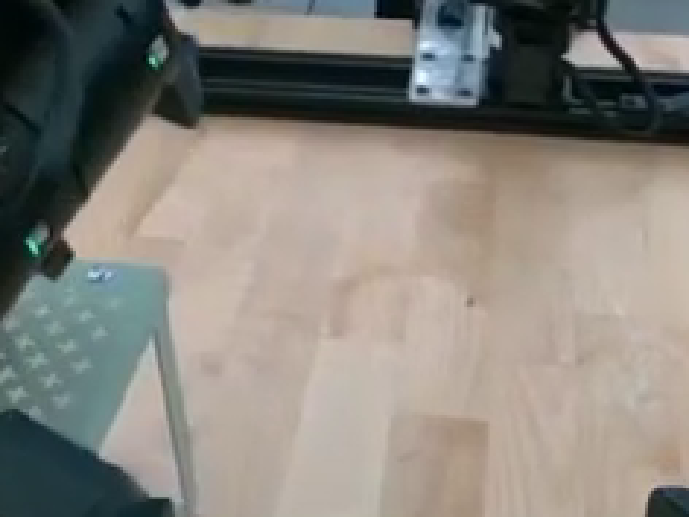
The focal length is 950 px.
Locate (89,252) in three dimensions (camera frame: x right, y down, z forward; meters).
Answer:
(-0.157, -0.003, 0.581)

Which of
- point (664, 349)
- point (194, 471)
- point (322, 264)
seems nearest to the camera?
point (194, 471)

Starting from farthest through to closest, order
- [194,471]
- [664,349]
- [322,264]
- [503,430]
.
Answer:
1. [322,264]
2. [664,349]
3. [503,430]
4. [194,471]

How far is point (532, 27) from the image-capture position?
2.184 ft

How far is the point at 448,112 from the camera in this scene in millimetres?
693

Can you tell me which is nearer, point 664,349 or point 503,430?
point 503,430

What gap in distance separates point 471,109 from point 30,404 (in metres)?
0.466

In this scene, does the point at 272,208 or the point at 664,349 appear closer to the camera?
the point at 664,349

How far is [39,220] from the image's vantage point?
22.9cm

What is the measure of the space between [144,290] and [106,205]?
301 mm

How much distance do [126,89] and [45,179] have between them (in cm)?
3.3

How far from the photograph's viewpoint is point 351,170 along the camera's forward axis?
0.652m

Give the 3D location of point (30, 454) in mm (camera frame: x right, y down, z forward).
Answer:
(-64, 40, 189)

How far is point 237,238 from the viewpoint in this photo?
592 millimetres

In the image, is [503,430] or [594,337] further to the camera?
[594,337]

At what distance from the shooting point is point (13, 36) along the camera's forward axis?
0.713ft

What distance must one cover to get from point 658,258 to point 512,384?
0.147m

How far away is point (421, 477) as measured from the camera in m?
0.440

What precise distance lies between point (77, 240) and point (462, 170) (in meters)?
0.258

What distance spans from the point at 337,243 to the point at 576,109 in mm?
214

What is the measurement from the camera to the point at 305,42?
0.789 meters

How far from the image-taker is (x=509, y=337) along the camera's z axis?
20.43 inches

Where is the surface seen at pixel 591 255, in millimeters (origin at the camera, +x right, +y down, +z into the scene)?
(148, -1, 577)
